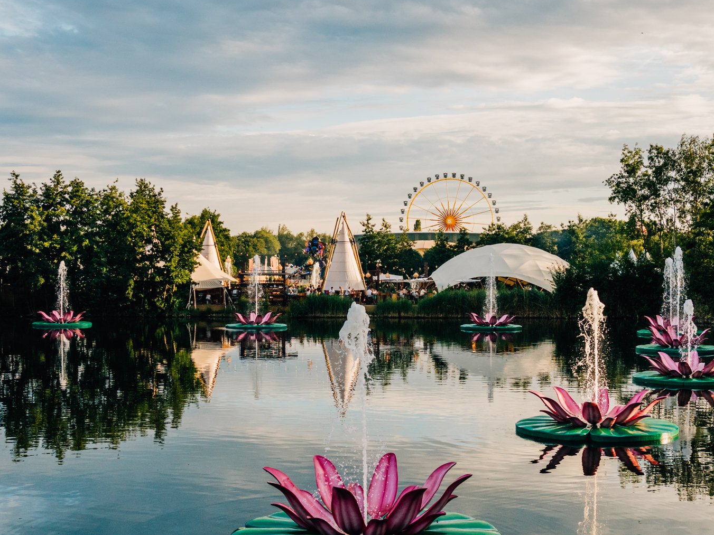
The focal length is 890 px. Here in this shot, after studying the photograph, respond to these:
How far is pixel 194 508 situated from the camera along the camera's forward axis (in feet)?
28.9

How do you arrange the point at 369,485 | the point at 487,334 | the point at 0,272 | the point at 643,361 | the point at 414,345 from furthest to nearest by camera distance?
the point at 0,272
the point at 487,334
the point at 414,345
the point at 643,361
the point at 369,485

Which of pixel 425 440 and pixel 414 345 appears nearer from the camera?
pixel 425 440

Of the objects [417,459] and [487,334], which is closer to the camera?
[417,459]

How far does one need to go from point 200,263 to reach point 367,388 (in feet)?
104

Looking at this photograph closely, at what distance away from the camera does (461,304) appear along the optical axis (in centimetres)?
4255

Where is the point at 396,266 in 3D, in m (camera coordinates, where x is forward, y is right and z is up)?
(68.29, 3.02, 0.07)

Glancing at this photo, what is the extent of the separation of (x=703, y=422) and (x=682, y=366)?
4610 millimetres

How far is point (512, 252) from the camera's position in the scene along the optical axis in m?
50.6

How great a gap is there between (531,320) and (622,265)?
16.4ft

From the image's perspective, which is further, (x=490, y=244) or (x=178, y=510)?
(x=490, y=244)

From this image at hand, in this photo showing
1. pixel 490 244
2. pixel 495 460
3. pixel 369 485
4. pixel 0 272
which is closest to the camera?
pixel 369 485

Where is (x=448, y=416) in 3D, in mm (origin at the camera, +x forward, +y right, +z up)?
(14165, 1471, -2398)

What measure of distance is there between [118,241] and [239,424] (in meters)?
31.8

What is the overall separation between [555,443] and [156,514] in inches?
227

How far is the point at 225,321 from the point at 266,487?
33027 millimetres

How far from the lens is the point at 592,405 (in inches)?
481

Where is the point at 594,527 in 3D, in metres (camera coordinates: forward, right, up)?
(8.07, 2.19, -2.40)

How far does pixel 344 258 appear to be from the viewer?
157ft

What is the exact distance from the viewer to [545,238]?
70.5 metres

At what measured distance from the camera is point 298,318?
43.2 metres

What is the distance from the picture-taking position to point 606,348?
26195mm

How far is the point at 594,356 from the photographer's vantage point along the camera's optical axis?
24970 millimetres
